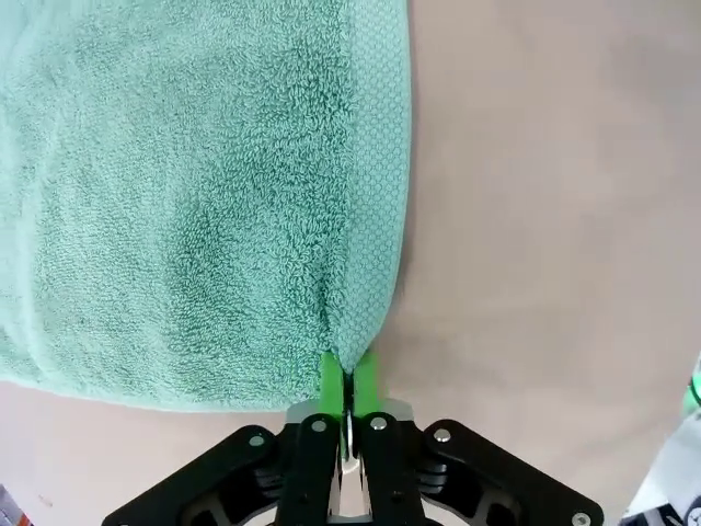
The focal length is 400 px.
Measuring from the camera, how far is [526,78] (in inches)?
4.48

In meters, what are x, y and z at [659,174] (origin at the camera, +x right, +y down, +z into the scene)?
(0.121, -0.037, 0.118)

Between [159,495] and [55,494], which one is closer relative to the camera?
[159,495]

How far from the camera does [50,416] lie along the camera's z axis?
0.197 metres

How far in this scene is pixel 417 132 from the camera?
124 millimetres

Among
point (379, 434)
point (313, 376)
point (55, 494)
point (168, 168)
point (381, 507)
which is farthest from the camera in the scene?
point (55, 494)

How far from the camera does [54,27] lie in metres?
0.115

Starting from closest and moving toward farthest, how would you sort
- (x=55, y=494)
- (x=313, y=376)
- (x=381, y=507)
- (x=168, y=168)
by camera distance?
(x=381, y=507)
(x=168, y=168)
(x=313, y=376)
(x=55, y=494)

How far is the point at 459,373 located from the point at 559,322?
4.6cm

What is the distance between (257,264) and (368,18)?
0.095m

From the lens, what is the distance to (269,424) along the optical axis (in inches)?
6.71

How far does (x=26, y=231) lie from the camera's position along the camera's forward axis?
14.8 centimetres

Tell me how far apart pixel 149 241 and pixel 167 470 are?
14.2 cm

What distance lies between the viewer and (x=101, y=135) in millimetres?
131

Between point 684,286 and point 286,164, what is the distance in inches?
6.91

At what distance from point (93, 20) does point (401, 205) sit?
0.481 feet

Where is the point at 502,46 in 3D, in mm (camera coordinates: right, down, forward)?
(51, -74, 111)

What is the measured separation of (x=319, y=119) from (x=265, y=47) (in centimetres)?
3.2

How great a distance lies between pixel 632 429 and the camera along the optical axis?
0.524 ft

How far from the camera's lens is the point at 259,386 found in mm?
160

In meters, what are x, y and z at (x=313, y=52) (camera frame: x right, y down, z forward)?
(-0.012, -0.071, 0.116)

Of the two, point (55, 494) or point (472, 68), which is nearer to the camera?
point (472, 68)

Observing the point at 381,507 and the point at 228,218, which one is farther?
the point at 228,218
